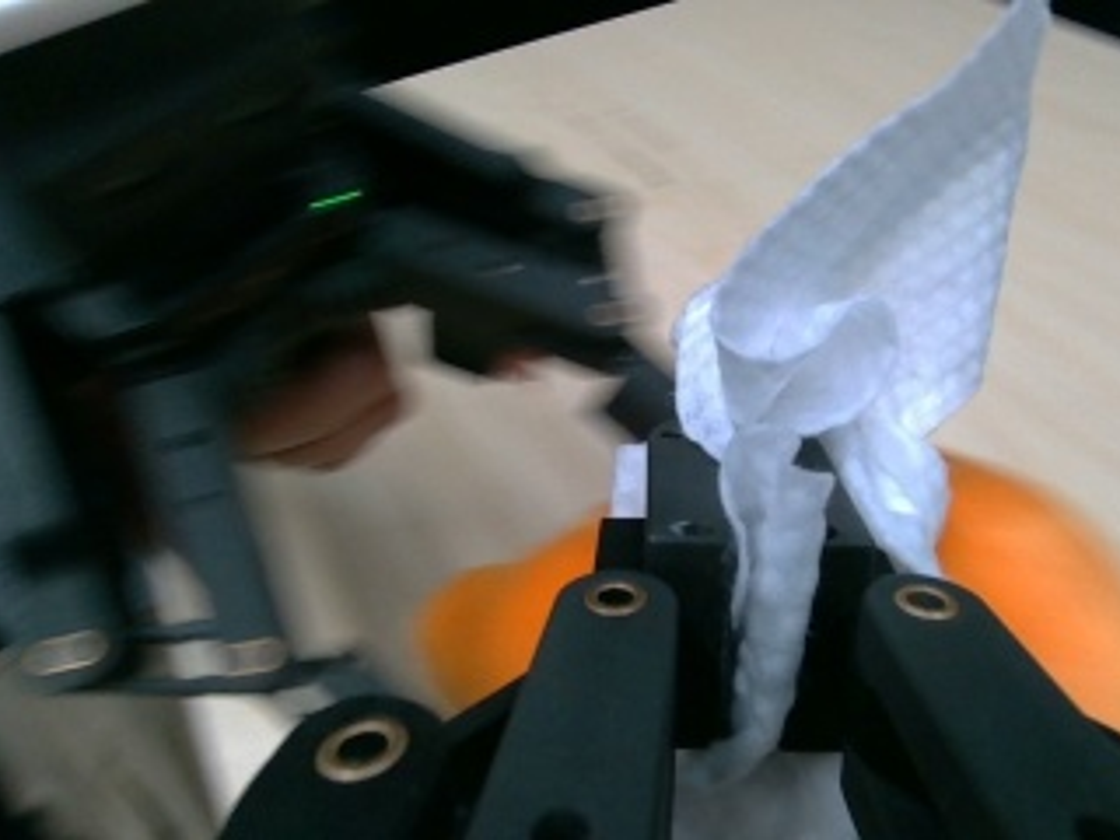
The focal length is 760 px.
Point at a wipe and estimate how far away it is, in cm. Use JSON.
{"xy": [834, 341], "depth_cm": 9.4}
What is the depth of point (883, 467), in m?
0.10
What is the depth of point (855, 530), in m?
0.08
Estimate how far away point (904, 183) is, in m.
0.09
